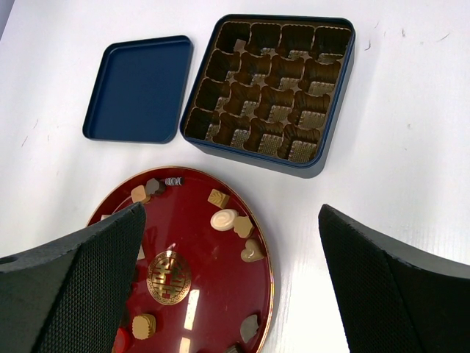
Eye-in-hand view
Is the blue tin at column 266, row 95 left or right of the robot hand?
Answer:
It's right for the blue tin at column 266, row 95.
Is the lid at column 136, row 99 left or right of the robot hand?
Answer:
It's left for the lid at column 136, row 99.
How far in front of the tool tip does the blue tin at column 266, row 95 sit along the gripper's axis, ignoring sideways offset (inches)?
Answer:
Close to 9.5in.
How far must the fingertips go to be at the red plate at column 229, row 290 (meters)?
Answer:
Distance is 0.243m.
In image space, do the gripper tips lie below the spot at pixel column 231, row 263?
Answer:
No.
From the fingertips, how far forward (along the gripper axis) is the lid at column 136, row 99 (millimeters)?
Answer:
The lid at column 136, row 99: 331mm.
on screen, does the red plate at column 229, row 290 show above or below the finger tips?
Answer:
In the image, the red plate at column 229, row 290 is below the finger tips.
